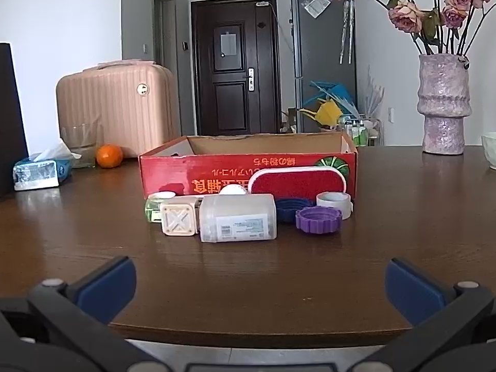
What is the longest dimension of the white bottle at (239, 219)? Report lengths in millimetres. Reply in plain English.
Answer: I'd guess 82 mm.
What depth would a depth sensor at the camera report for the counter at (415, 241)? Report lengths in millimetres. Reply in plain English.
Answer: Roughly 390 mm from the viewpoint.
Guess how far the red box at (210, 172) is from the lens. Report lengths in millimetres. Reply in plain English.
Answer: Roughly 556 mm.
